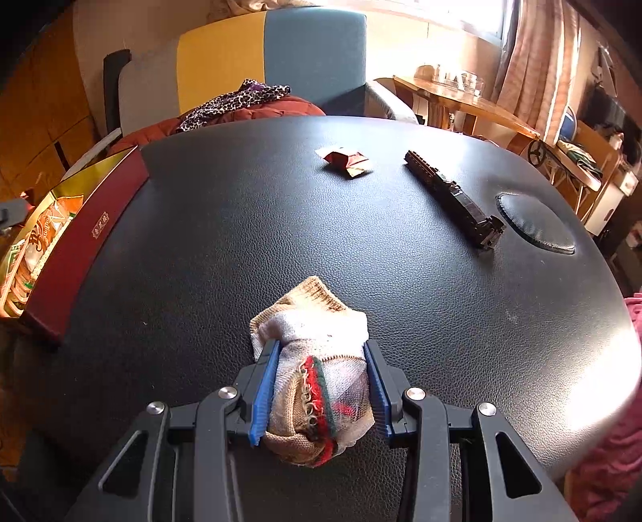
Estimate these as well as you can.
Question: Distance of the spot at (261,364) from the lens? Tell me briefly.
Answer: 9.4 centimetres from the camera.

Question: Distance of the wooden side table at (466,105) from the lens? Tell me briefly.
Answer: 53.6 centimetres from the camera.

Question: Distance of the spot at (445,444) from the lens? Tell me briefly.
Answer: 5.1 centimetres from the camera.

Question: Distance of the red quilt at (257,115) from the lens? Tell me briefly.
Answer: 48.2 centimetres from the camera.

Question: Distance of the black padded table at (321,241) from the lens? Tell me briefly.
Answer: 19.2 centimetres from the camera.

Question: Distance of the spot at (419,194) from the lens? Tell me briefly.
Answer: 23.5 centimetres from the camera.

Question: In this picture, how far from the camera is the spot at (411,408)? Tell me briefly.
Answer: 7.1 centimetres, roughly.

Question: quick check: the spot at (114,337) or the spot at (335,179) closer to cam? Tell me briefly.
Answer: The nearer one is the spot at (114,337).

